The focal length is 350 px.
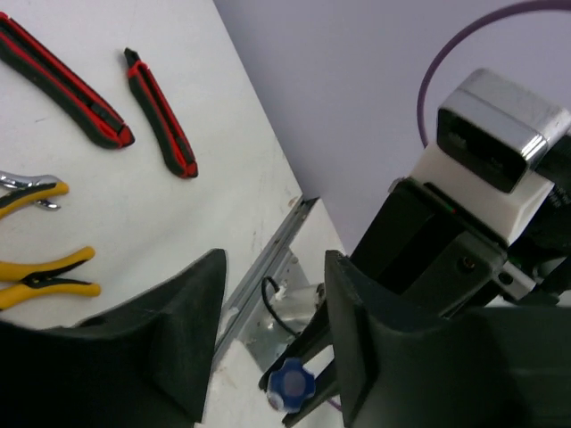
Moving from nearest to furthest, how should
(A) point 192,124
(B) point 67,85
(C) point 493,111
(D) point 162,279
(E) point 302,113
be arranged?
(C) point 493,111 → (B) point 67,85 → (D) point 162,279 → (A) point 192,124 → (E) point 302,113

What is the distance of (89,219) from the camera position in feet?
1.038

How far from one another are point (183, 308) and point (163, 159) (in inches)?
14.01

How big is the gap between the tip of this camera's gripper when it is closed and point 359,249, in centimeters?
5.0

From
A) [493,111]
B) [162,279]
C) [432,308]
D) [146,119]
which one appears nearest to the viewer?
[493,111]

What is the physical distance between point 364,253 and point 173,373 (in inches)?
4.53

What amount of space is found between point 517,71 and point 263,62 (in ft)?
1.335

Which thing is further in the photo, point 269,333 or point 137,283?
point 269,333

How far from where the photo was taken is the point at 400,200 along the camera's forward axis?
16.4cm

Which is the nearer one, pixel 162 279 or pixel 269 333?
pixel 162 279

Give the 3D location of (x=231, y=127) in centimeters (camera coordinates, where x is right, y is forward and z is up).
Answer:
(-8.9, 54.7, 14.3)

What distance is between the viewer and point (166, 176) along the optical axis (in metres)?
0.408

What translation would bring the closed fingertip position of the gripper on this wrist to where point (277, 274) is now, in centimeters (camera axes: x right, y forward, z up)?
(-1.0, 39.5, -7.0)

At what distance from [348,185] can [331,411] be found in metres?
0.418

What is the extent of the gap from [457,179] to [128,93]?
1.193 feet

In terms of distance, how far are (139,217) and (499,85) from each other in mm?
335

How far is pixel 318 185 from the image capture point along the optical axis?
0.724 metres

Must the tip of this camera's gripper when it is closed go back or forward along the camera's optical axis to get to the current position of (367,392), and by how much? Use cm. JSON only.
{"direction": "back", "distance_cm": 7.9}

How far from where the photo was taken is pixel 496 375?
32 mm

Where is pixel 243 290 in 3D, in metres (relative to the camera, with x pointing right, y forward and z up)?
(-0.062, 0.486, -0.100)

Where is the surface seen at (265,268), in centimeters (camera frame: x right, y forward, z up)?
(-3.5, 53.6, -7.7)

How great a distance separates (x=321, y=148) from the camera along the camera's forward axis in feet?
2.223

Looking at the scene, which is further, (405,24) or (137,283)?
(405,24)

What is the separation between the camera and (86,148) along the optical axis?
32.8 centimetres

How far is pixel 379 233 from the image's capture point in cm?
17.0

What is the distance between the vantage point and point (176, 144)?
412 mm

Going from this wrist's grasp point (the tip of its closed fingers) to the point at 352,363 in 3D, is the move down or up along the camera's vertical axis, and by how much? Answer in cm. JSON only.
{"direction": "down", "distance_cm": 1.8}
